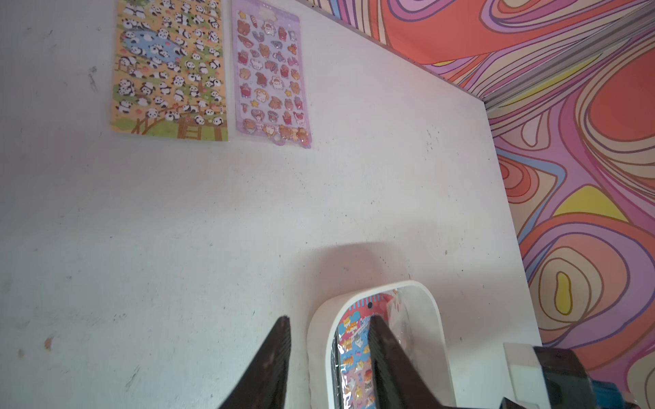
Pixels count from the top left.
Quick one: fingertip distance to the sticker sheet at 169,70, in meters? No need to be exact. 0.28
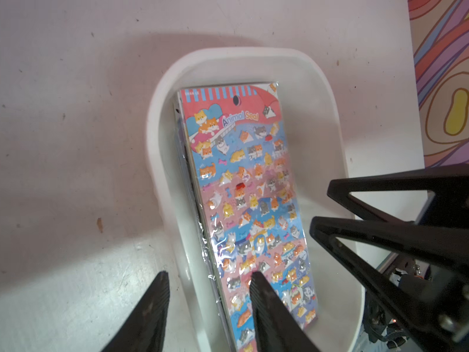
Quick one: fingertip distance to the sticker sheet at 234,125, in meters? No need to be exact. 0.11
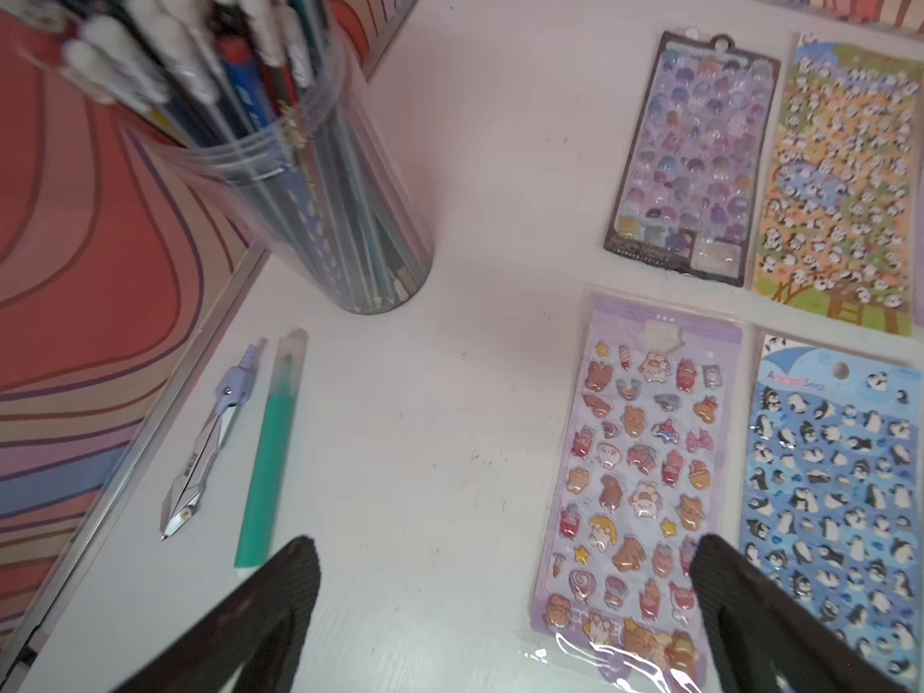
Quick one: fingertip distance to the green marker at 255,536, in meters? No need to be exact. 0.21
